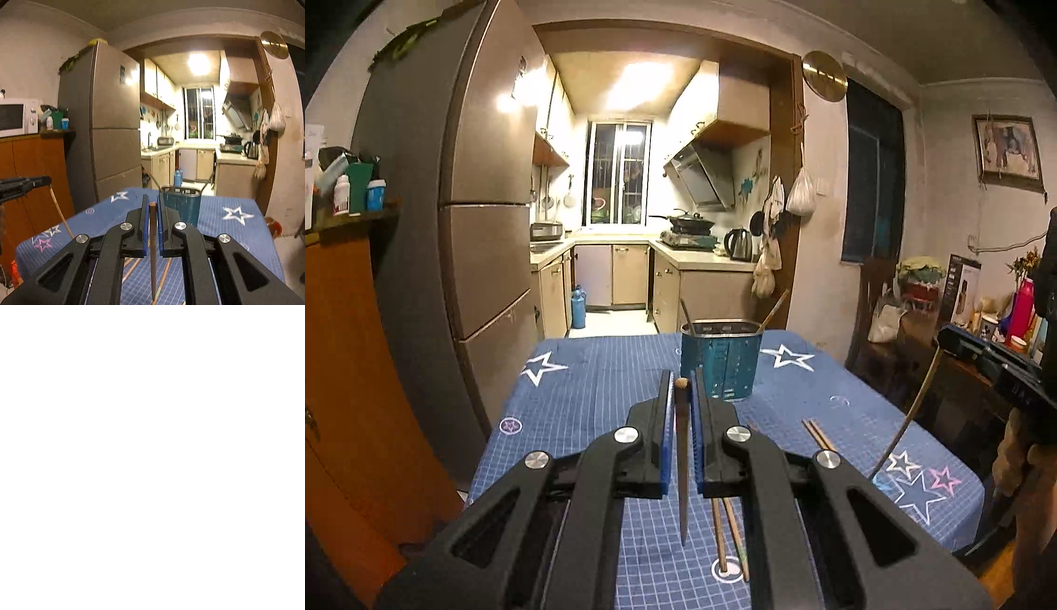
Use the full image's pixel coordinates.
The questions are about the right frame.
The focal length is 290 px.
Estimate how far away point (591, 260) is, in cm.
290.1
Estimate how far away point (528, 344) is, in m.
1.062
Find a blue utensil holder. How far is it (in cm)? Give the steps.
Position in the image: (720, 358)
Endpoints: (681, 358), (757, 360)
Span in pixels = √((757 − 681)² + (360 − 358)²) = 76 px
Real span ≈ 14.1 cm
Depth = focal length × real span / span in pixels = 290 × 14.1 / 76 = 53.8 cm
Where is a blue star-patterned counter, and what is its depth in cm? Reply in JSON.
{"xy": [587, 403], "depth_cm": 49.5}
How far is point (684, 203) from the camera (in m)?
3.192
